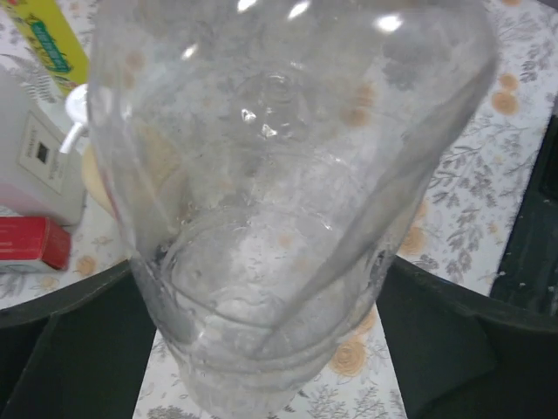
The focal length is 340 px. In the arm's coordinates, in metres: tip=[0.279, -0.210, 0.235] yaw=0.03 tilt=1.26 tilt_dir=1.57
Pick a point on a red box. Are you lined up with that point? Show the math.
Red box: at (36, 244)
Going straight down, the gripper lands at: (249, 307)
Gap right in the picture ≈ -0.194 m
Gap up in the picture ≈ 0.045 m
Picture right, in the arm's axes = (cos(yaw), sin(yaw)) = (cos(0.03), sin(0.03)) = (1.000, 0.030)
Picture up, in the arm's axes = (-sin(yaw), cos(yaw)) = (-0.030, 1.000)
Move = gap right × picture right + gap up × picture up = -0.194 × (1.000, 0.030) + 0.045 × (-0.030, 1.000) = (-0.195, 0.039) m
New position = tip + move = (0.279, -0.210) + (-0.195, 0.039) = (0.084, -0.171) m
Length of the move = √((-0.195)² + 0.039²) = 0.199 m
Lined up (within 0.02 m)? 0.199 ≥ 0.02, so no
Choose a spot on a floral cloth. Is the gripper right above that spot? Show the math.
Floral cloth: at (456, 240)
Going straight down, the gripper lands at: (249, 307)
Gap right in the picture ≈ 0.236 m
Gap up in the picture ≈ 0.079 m
Picture right, in the arm's axes = (cos(yaw), sin(yaw)) = (cos(0.03), sin(0.03)) = (1.000, 0.030)
Picture up, in the arm's axes = (-sin(yaw), cos(yaw)) = (-0.030, 1.000)
Move = gap right × picture right + gap up × picture up = 0.236 × (1.000, 0.030) + 0.079 × (-0.030, 1.000) = (0.234, 0.086) m
New position = tip + move = (0.279, -0.210) + (0.234, 0.086) = (0.513, -0.124) m
Length of the move = √(0.234² + 0.086²) = 0.249 m
Lined up (within 0.02 m)? 0.249 ≥ 0.02, so no
